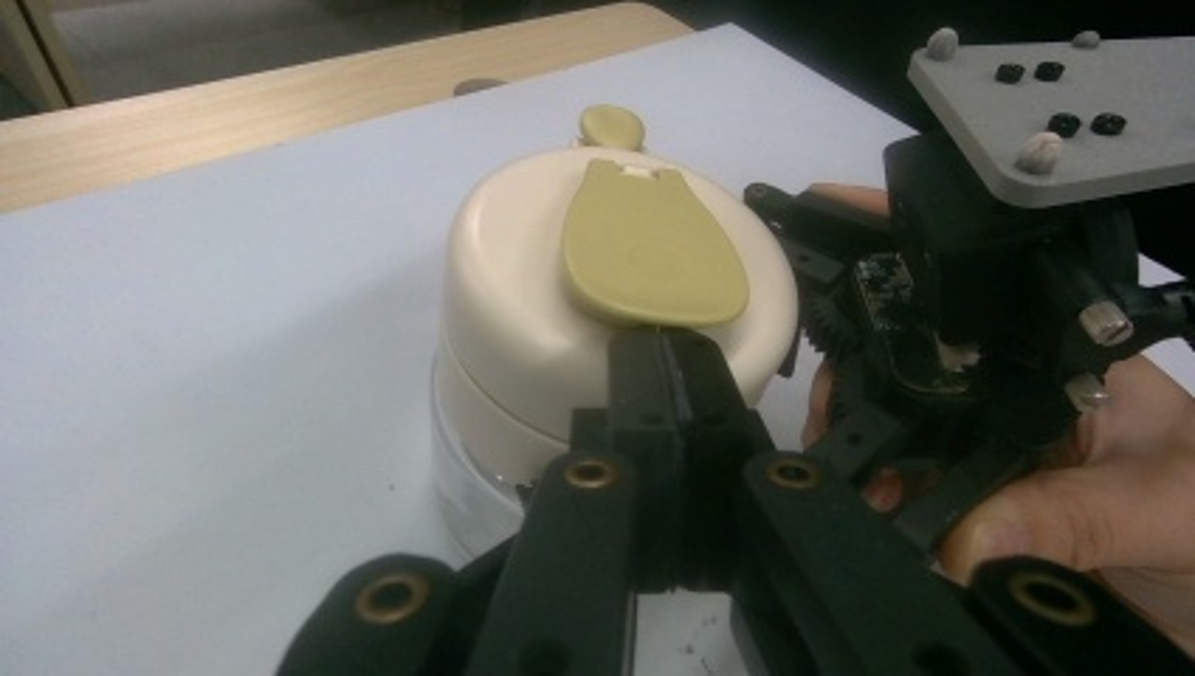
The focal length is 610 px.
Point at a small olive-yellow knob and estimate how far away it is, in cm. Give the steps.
Pixel: (610, 125)
Edges: (579, 128), (644, 128)
Apparent size = 644 - 579 = 65 px
Actual size ≈ 1.8 cm
Distance from the camera = focal length · actual size / apparent size = 610 · 1.8 / 65 = 16.9 cm
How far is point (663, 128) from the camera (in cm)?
39.5
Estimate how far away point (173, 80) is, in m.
1.438
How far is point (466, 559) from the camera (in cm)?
19.3
